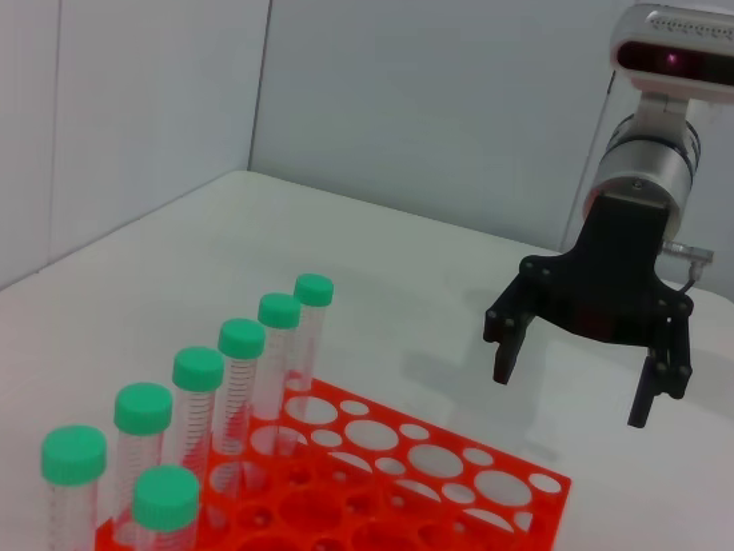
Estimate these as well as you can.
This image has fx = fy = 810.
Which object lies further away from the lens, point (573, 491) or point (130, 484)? Point (573, 491)
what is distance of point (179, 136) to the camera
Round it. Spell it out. Seventy-nine centimetres
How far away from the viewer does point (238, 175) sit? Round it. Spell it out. Ninety-four centimetres
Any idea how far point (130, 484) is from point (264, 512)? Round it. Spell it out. Eight centimetres
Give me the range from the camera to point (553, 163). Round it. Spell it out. Ninety-one centimetres
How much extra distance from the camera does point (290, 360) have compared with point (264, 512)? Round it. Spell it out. Seven centimetres
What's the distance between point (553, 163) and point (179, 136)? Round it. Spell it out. Forty-one centimetres
